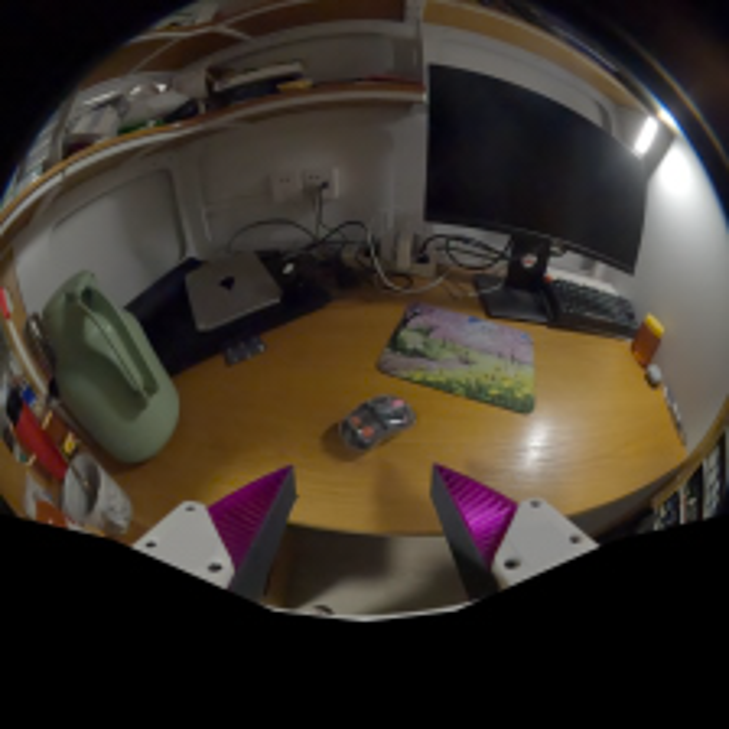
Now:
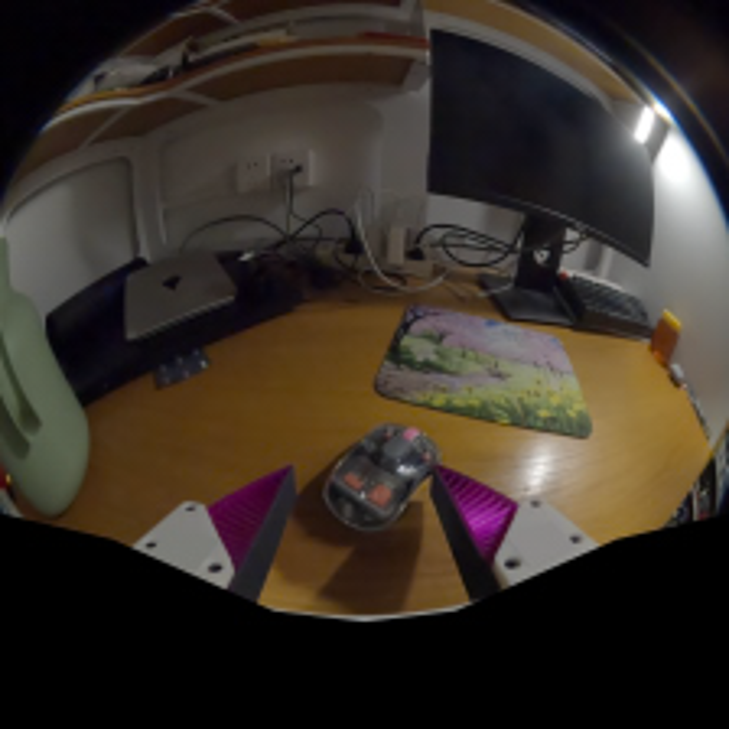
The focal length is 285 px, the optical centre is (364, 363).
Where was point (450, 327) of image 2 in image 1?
[439, 322]
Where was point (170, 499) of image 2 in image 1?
[243, 435]
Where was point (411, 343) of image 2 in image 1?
[406, 335]
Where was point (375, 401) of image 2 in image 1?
[376, 375]
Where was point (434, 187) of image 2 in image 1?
[429, 212]
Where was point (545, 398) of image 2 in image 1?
[498, 381]
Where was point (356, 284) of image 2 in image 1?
[371, 285]
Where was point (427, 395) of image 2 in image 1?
[410, 373]
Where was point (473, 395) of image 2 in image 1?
[442, 374]
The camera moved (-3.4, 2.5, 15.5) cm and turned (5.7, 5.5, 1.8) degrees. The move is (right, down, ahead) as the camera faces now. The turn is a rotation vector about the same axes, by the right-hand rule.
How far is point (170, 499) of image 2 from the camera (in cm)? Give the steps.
Match in image 1: (243, 435)
Lens distortion: too large to triangulate
Estimated depth ≈ 17.3 cm
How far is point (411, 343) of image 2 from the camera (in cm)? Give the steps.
Match in image 1: (406, 335)
Lens distortion: small
Corrected for the turn = (406, 335) rotated by (-5.7, -5.5, -1.8) degrees = (378, 363)
Disparity in x = 378 − 411 = -33 px
Pixels from centre = 378 − 364 = 14 px
Depth = (focal length × move right − pixels from centre × move ahead) ÷ disparity = (285 × (-3.4) − 14 × 15.5) ÷ (-33) = (-969 − 217) ÷ (-33) = -1186 ÷ (-33) = 35.9 cm
